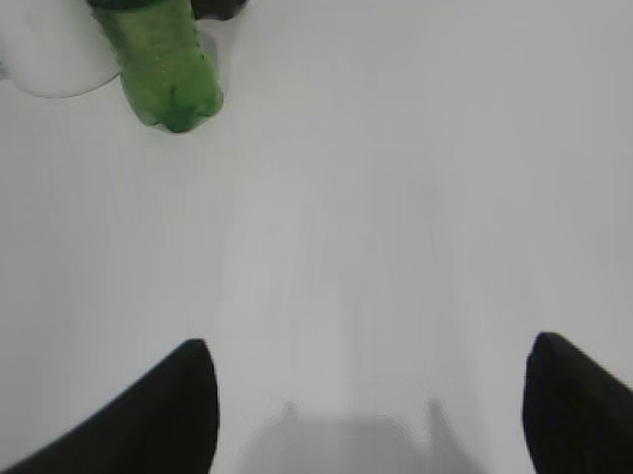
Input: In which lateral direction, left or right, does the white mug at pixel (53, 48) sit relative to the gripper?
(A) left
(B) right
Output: (A) left
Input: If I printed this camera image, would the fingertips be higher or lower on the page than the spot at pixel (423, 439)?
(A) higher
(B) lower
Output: (A) higher
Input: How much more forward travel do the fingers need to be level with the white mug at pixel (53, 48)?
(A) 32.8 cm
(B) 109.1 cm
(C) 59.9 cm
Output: (A) 32.8 cm
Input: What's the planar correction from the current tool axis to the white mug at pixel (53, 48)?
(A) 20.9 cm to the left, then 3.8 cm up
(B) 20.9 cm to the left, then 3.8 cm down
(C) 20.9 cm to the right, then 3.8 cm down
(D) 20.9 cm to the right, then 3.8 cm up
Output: (A) 20.9 cm to the left, then 3.8 cm up
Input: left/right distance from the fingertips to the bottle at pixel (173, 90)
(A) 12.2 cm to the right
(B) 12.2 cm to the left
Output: (B) 12.2 cm to the left
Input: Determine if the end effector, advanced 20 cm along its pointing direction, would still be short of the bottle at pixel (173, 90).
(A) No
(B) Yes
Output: (B) Yes
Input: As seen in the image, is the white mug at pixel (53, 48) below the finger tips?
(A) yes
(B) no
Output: (B) no
